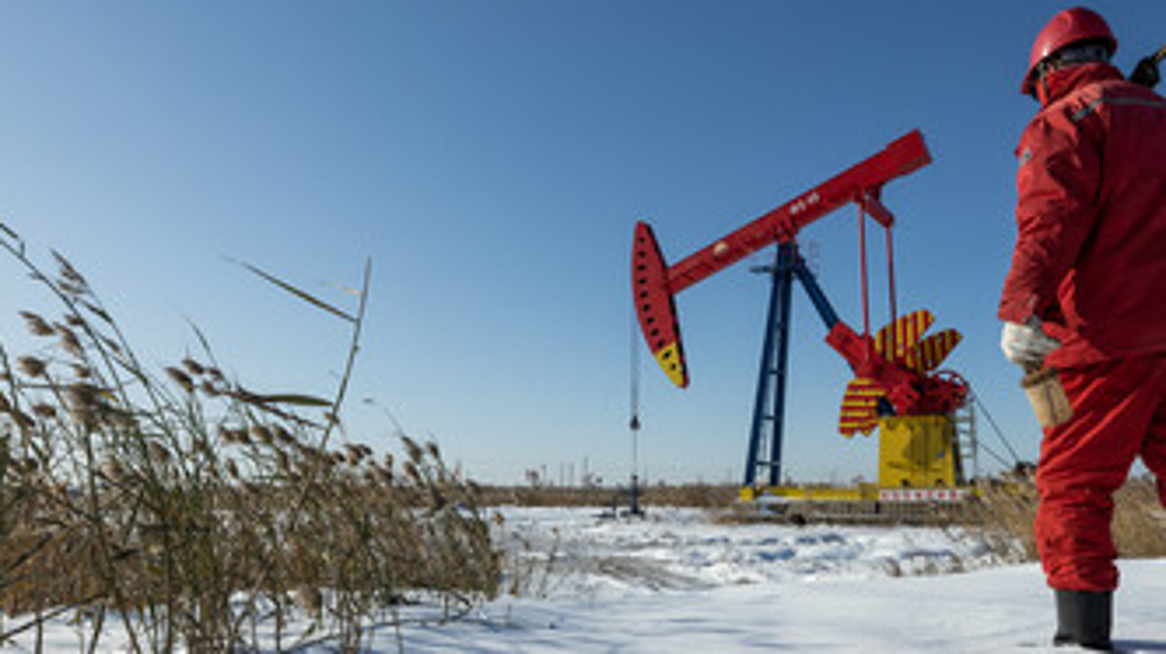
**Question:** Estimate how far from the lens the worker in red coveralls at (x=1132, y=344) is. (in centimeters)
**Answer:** About 240 cm

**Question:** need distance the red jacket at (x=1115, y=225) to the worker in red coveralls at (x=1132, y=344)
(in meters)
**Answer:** About 0.35 m

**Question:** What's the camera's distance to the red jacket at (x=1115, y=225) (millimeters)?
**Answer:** About 2494 mm

